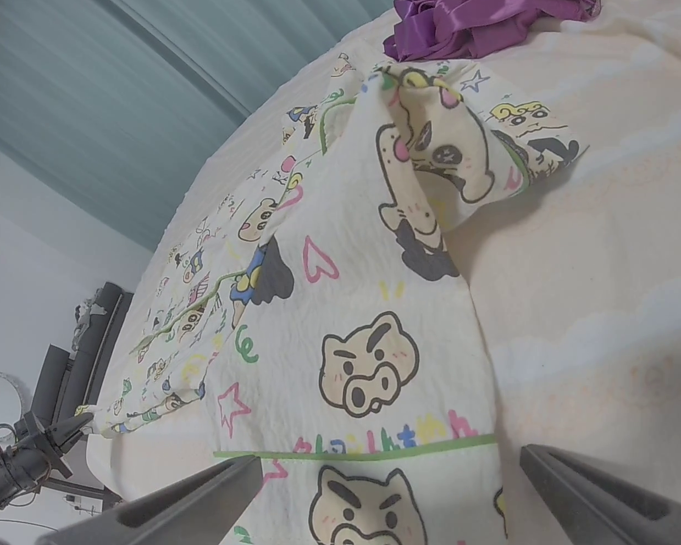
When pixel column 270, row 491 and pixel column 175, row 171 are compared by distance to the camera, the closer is pixel column 270, row 491.
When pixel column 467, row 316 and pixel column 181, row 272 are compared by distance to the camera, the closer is pixel column 467, row 316.
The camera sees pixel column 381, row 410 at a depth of 86 mm.
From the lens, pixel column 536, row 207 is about 99 mm away.
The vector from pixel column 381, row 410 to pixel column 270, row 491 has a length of 73 mm.
